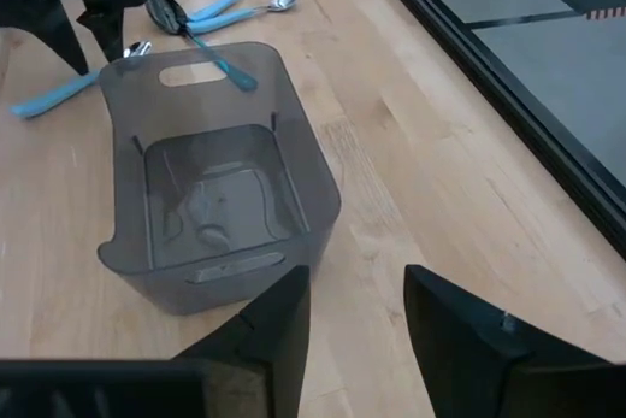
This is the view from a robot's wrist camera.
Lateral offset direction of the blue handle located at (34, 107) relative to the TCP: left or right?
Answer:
Left.
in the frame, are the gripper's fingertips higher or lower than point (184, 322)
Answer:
Higher.
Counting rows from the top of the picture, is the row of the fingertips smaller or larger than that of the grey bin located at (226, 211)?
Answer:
Larger.
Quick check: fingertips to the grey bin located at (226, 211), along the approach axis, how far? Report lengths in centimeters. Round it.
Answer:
21cm.
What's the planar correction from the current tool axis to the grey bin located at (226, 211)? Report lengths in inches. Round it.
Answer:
Left by 3in; down by 2in.
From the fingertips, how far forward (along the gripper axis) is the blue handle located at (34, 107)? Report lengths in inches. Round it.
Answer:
11in.
